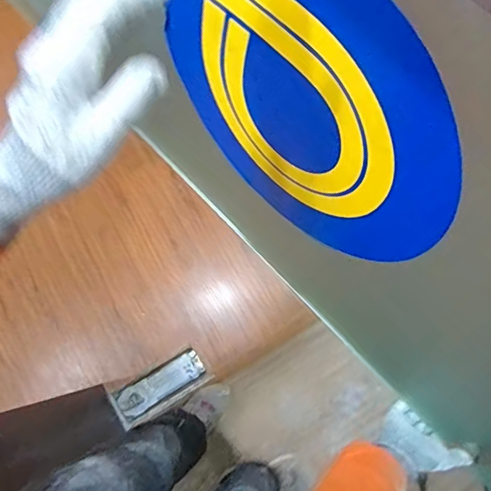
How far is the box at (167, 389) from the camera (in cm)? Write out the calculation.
Opposite edges: (115, 412), (204, 364)
Physical span ≈ 30.3 cm
Apparent span = √((204 − 115)² + (412 − 364)²) = 101 px
Focal length ≈ 480 px
Distance from the camera = focal length × physical span ÷ apparent span = 480 × 30.3 ÷ 101 = 144.0 cm
